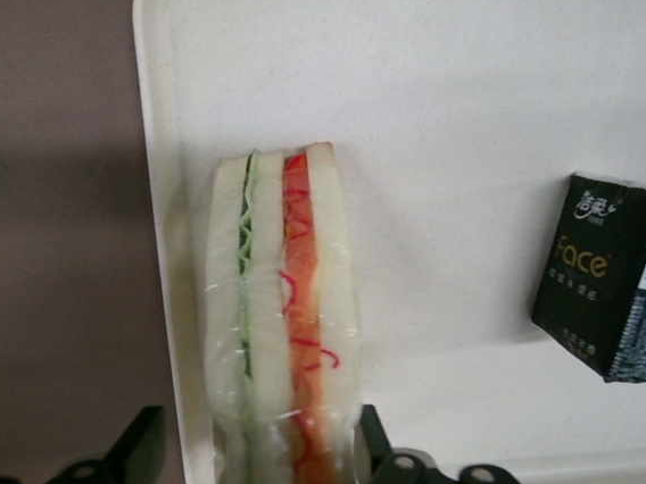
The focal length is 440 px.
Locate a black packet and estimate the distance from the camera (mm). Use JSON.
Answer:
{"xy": [613, 276], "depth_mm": 164}

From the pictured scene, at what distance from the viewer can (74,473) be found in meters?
0.097

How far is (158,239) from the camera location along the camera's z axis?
18.9cm

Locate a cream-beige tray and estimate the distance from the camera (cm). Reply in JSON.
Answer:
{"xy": [444, 117], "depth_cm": 18.8}

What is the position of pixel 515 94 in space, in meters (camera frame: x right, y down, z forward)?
(0.082, -0.063, 0.189)

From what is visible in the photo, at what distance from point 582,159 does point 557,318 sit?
0.073m

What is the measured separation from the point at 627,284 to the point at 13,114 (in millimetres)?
240

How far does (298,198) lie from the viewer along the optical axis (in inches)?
5.65

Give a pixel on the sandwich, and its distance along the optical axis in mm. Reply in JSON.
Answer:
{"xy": [283, 331], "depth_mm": 123}

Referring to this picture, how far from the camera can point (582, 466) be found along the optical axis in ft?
0.815

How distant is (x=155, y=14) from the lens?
166mm

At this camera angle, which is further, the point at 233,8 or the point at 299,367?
the point at 233,8

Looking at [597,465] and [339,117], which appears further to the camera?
[597,465]

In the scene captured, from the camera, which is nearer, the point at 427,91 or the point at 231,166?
the point at 231,166

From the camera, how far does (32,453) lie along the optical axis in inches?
8.28

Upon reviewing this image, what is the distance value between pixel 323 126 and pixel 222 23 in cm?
5.5

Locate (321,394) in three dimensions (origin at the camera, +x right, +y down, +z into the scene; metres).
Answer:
(0.000, 0.042, 0.120)

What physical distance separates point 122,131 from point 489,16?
6.14 inches

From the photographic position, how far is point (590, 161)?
0.201 metres

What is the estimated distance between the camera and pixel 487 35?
0.182 m
